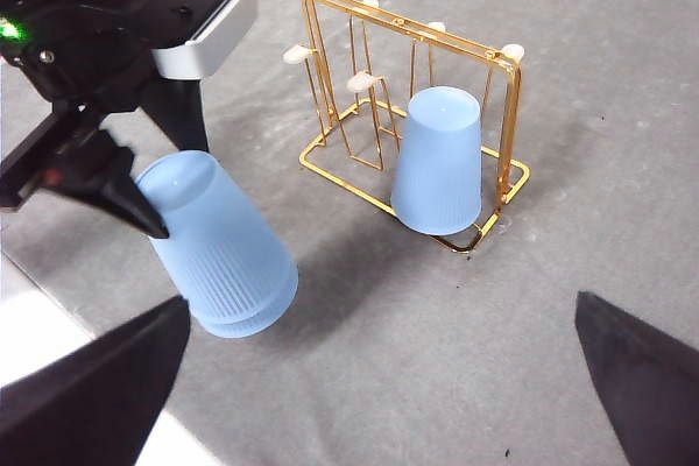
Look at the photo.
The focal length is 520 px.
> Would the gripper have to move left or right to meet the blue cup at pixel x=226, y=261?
left
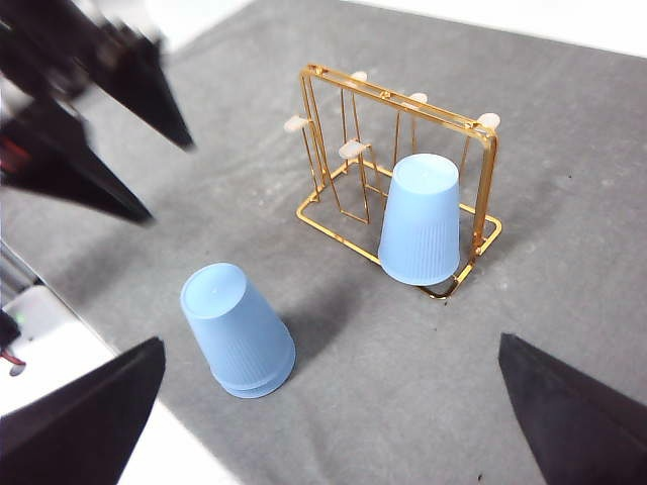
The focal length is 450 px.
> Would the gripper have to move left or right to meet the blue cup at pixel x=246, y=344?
left
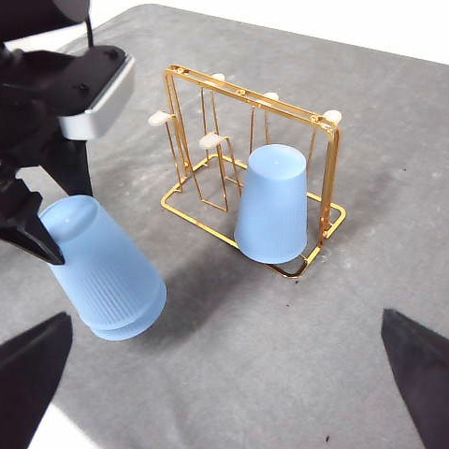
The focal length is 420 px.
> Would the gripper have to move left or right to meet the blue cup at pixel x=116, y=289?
left
